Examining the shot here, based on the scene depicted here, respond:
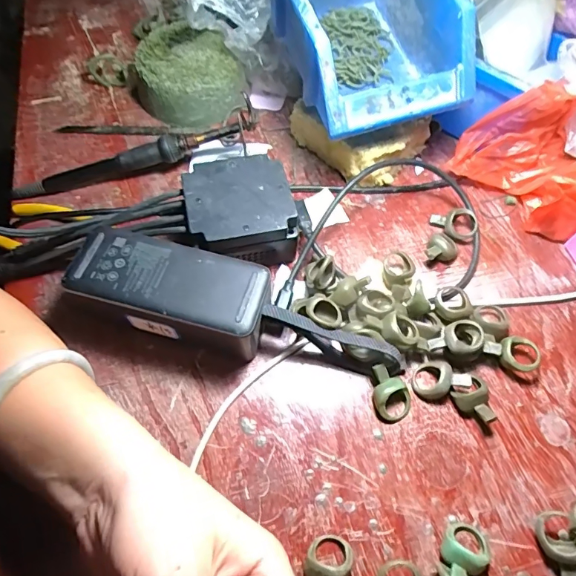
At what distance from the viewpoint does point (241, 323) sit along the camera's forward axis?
26.5 centimetres

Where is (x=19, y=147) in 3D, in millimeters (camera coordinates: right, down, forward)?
(-245, -128, 393)

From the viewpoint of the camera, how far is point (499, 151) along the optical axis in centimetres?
37.5

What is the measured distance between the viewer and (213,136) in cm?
37.2

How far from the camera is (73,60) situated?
454 mm

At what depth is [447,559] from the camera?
24.2 centimetres

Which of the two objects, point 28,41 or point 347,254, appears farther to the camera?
point 28,41

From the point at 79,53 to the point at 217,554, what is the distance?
0.501 metres

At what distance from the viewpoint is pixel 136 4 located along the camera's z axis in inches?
19.49

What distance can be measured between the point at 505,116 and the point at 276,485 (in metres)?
0.330

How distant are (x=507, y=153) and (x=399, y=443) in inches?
10.48

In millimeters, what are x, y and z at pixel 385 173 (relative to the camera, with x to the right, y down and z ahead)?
(86, -101, 381)

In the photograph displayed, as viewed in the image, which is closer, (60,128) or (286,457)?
(286,457)

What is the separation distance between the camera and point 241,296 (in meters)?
0.271

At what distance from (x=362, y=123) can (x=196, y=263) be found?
16.6cm

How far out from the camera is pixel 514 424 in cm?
28.8

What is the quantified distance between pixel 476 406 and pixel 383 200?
0.189m

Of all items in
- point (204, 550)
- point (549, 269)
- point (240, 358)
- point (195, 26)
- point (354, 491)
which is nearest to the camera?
point (204, 550)

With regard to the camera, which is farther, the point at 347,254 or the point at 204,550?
the point at 347,254

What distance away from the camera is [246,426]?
284mm

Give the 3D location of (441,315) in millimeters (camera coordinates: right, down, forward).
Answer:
(116, 21, 325)

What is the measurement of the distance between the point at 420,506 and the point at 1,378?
0.249 meters

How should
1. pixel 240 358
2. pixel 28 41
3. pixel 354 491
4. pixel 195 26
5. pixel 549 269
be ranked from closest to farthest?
1. pixel 354 491
2. pixel 240 358
3. pixel 549 269
4. pixel 195 26
5. pixel 28 41
